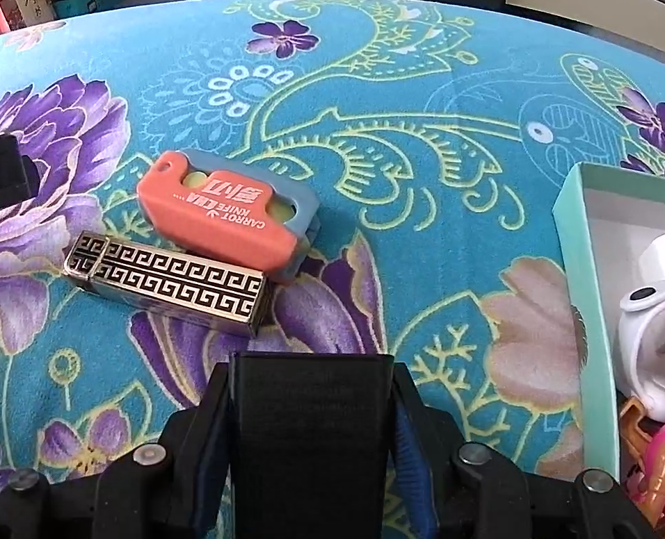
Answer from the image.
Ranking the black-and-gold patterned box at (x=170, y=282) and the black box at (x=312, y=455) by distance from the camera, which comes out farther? The black-and-gold patterned box
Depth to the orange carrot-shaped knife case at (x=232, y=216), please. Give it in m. About 0.146 m
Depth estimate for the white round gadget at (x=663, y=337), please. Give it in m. About 0.124 m
